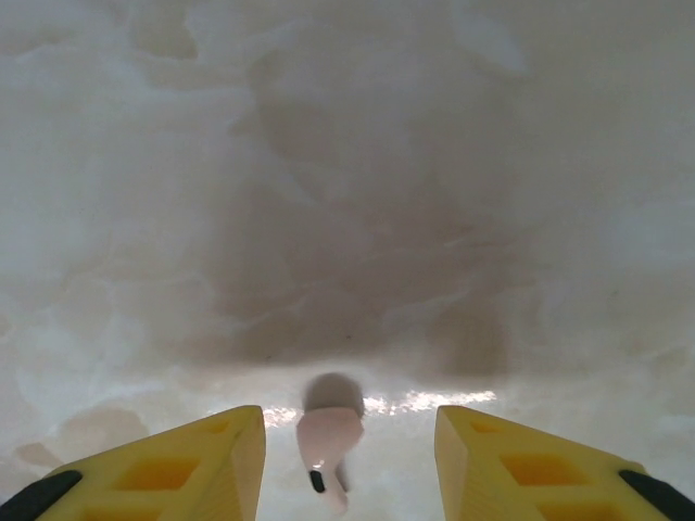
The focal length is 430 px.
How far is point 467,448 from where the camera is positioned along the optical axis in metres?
0.071

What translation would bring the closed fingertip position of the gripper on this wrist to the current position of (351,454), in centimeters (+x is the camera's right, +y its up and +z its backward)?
(0.0, -1.5, -2.0)

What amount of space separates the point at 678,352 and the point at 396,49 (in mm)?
97

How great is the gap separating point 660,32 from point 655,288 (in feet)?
0.180

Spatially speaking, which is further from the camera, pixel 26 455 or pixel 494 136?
pixel 26 455

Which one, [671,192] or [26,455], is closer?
[671,192]

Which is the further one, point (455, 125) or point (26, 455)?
point (26, 455)

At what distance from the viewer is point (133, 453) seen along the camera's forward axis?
0.070 m

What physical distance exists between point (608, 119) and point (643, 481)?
70mm

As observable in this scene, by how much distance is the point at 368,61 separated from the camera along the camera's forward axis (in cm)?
9.0

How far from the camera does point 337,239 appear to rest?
100 millimetres

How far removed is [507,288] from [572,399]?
35 mm

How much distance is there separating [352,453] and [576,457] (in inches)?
2.40

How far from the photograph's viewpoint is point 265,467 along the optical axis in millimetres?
116

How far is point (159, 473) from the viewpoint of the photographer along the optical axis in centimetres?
7.2

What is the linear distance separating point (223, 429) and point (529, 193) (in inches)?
3.17

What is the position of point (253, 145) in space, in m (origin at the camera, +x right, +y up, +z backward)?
(-0.021, 0.027, -0.095)

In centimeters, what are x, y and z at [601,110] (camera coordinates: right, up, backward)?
(5.4, 3.3, -9.0)

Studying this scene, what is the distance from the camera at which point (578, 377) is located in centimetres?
10.5

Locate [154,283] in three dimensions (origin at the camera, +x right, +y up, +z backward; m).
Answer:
(-0.047, -0.005, -0.105)

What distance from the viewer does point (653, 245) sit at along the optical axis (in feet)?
0.315

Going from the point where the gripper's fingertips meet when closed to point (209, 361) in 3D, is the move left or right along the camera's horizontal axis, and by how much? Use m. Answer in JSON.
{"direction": "left", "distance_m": 0.036}

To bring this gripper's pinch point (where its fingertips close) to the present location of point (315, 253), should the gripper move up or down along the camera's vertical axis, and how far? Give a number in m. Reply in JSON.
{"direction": "up", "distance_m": 0.038}

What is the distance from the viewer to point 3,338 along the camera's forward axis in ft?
0.362

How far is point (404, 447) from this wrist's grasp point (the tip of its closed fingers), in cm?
2.7
